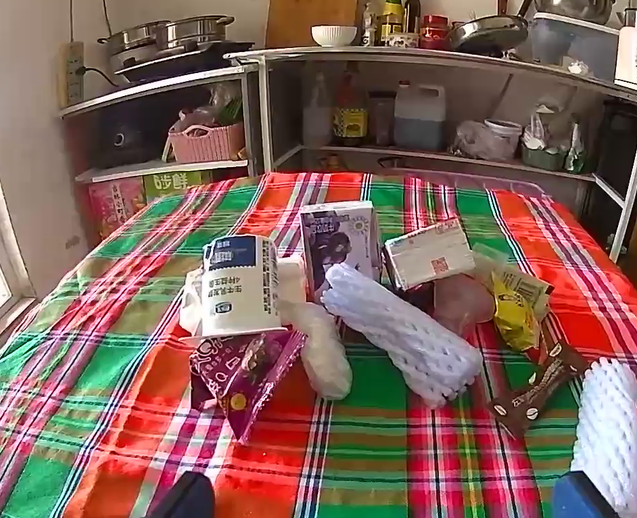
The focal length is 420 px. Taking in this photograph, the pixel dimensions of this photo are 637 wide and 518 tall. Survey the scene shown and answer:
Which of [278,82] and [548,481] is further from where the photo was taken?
[278,82]

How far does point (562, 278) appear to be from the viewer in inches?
13.07

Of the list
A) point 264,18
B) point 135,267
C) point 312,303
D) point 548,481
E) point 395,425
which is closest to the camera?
point 548,481

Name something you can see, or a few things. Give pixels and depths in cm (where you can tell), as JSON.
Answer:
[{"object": "brown wrapper", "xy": [544, 386], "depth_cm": 21.2}, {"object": "purple wrapper", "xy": [241, 380], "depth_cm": 20.2}, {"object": "white-and-blue carton", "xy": [241, 287], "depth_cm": 23.1}, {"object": "white foam net sleeve", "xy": [402, 335]}, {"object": "purple carton", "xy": [336, 248], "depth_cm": 29.1}, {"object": "yellow wrapper", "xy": [512, 312], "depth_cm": 24.2}]

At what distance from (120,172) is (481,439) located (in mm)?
1342

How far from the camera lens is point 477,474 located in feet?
0.563

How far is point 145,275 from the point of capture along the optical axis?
1.230 ft

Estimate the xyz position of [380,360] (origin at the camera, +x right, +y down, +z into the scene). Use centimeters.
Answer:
(3.9, 6.4, 25.4)

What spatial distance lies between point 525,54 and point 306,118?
723 mm

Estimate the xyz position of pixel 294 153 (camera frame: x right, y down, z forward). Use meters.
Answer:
(-0.083, -0.340, 1.312)

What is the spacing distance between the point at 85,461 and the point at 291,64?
1.296 metres

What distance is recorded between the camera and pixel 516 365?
0.242 meters

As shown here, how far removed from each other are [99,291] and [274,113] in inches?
34.81

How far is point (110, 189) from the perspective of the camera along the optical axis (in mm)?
1301

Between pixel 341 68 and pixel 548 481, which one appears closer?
pixel 548 481

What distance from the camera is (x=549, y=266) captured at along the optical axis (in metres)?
0.354

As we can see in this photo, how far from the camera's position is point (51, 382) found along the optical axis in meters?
0.252

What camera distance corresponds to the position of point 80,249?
135.0 cm
